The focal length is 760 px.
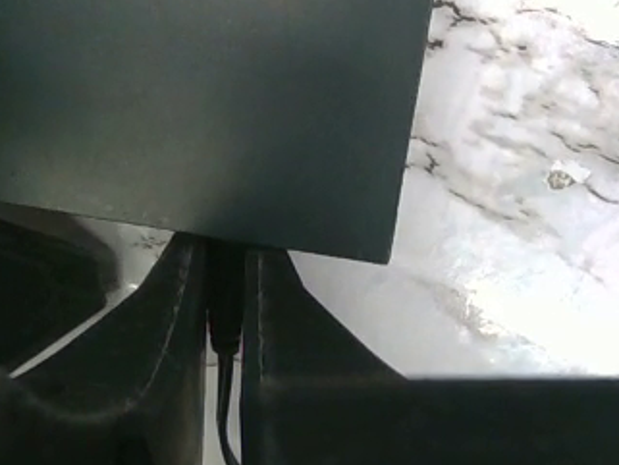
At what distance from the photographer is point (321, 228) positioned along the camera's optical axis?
12.5 cm

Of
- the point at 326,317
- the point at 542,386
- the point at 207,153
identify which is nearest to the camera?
the point at 542,386

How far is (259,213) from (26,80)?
1.71 inches

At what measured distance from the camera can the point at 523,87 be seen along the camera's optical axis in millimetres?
141

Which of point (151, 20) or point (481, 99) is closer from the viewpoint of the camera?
point (151, 20)

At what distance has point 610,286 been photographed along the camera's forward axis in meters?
0.151

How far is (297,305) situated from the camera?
4.08 inches

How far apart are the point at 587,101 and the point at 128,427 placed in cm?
10.9

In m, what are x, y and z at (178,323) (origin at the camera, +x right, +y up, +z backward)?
(-0.017, -0.011, -0.098)

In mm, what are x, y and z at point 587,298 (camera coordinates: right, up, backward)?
(54, -12, -152)

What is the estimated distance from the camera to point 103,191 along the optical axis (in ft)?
0.403

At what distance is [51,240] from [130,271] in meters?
0.020

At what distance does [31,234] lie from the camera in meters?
0.138

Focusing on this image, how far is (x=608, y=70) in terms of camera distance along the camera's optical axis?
139mm

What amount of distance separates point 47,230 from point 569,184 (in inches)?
4.10

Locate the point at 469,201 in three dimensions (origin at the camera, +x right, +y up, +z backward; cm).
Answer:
(3.1, 0.6, -14.8)

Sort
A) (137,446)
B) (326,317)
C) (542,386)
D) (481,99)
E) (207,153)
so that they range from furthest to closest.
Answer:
1. (481,99)
2. (207,153)
3. (326,317)
4. (137,446)
5. (542,386)

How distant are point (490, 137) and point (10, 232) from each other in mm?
90

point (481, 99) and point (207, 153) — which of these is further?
point (481, 99)

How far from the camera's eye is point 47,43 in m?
0.115

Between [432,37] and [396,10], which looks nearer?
[396,10]

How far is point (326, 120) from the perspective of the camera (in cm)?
11.9

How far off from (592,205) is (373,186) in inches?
1.96
